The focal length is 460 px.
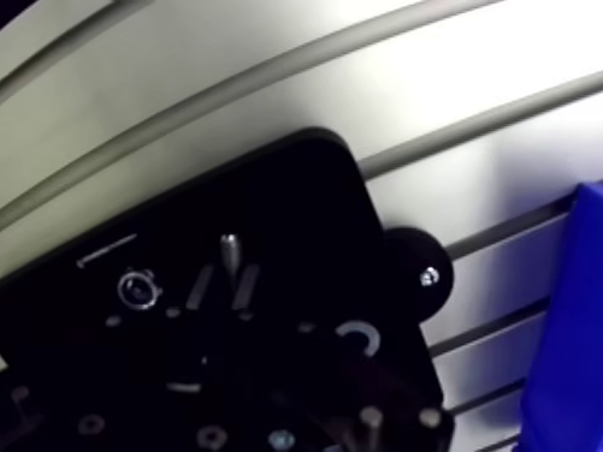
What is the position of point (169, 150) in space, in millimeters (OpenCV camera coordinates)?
(-53, -30, 177)

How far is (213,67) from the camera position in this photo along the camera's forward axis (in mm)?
164

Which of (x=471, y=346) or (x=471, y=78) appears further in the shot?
(x=471, y=346)

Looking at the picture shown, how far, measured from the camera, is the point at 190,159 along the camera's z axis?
0.178 meters

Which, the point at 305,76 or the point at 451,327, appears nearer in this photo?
the point at 305,76

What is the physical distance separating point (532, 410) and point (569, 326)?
63 mm

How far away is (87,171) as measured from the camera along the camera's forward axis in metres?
0.184

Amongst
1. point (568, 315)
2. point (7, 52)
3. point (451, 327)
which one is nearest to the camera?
point (7, 52)

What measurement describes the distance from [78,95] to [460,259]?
177mm

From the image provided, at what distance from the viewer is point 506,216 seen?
18.8 cm

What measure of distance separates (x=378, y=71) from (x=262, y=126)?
0.159 ft

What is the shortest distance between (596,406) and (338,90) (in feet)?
0.549

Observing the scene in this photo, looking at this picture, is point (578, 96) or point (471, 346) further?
point (471, 346)

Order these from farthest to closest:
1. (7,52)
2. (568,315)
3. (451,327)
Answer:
(451,327) → (568,315) → (7,52)

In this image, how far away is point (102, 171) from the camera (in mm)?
180

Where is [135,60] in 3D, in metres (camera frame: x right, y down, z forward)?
(-0.064, -0.064, 0.162)

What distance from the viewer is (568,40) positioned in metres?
0.156

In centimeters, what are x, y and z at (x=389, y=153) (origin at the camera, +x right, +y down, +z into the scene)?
(3.5, -2.9, 18.2)

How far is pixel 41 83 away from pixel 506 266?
8.67 inches

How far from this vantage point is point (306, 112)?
0.562 ft

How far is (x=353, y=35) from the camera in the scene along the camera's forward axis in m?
0.164

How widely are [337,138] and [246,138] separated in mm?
36

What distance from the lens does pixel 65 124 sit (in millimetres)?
171
